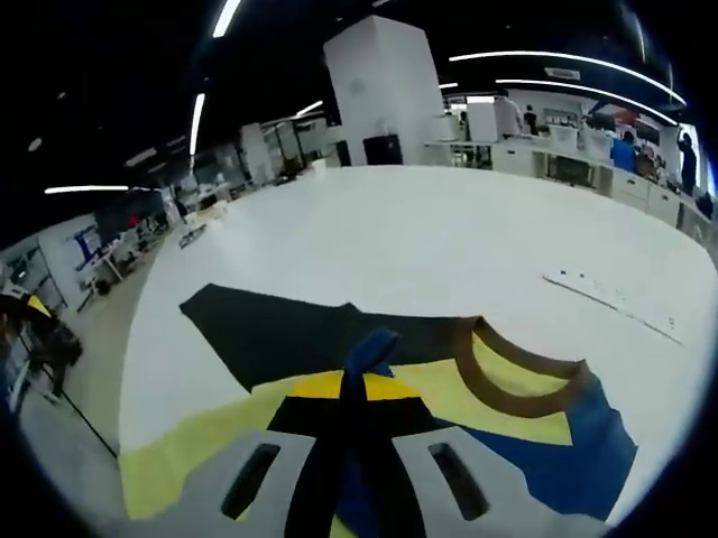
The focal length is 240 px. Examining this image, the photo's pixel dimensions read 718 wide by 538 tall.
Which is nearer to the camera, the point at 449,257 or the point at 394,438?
the point at 394,438

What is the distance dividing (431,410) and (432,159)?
9.908 ft

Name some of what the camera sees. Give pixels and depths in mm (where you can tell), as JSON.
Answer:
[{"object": "white power strip", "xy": [613, 302]}, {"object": "brown collar", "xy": [515, 379], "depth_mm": 148}]

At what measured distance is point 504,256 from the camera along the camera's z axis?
298 millimetres

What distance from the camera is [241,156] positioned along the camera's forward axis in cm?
486.4

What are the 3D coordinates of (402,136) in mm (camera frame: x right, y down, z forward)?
(529, -1494, 2310)

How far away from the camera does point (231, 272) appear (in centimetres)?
44.1

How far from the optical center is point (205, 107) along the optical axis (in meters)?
3.245

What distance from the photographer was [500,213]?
415mm

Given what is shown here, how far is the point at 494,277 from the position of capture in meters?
0.266

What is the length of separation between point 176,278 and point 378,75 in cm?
280.9

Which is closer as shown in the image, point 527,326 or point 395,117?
point 527,326

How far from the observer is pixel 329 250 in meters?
0.425

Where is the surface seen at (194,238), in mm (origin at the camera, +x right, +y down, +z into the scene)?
(-668, -134, 825)

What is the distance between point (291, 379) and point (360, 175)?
974 millimetres

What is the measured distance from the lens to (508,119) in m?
2.713

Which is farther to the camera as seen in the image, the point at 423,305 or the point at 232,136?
the point at 232,136

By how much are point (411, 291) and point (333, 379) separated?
0.649 feet
